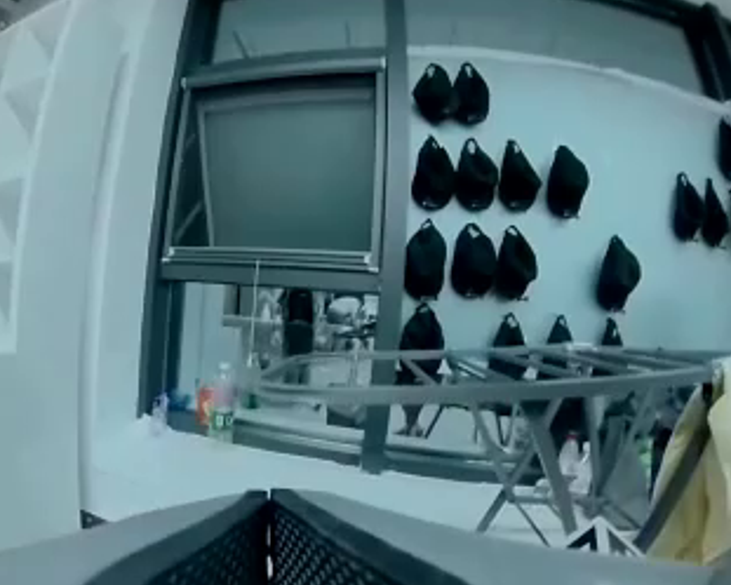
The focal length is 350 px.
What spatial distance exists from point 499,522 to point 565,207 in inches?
42.38

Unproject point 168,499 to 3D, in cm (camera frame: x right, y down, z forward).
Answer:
(-61.0, 68.2, 91.7)

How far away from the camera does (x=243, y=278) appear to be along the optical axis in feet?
4.12

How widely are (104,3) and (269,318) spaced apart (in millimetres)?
1653

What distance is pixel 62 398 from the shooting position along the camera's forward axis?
2.644 feet

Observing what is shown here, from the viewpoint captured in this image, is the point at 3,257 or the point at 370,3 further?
the point at 370,3

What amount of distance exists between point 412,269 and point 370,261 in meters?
0.14

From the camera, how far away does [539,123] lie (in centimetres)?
134.7

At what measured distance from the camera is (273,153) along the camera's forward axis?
4.803 ft

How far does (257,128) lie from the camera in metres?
1.45

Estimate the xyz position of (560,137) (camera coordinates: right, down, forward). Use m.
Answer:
(0.789, -0.605, 1.341)

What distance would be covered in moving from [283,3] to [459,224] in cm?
142.0

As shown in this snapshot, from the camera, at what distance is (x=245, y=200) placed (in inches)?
58.91

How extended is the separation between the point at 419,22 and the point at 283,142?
87.7cm

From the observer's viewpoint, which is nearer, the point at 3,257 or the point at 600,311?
the point at 3,257

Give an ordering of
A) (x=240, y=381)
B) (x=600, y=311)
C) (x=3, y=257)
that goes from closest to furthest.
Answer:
(x=3, y=257), (x=600, y=311), (x=240, y=381)

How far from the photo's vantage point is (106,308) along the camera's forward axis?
1.00m

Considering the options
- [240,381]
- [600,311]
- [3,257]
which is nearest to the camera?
[3,257]

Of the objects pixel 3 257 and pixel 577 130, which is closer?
pixel 3 257

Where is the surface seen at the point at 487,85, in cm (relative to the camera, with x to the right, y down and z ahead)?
(52.1, -82.6, 136.1)

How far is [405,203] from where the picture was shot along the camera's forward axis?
1220 millimetres

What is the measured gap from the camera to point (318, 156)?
1456mm

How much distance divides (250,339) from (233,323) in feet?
0.35
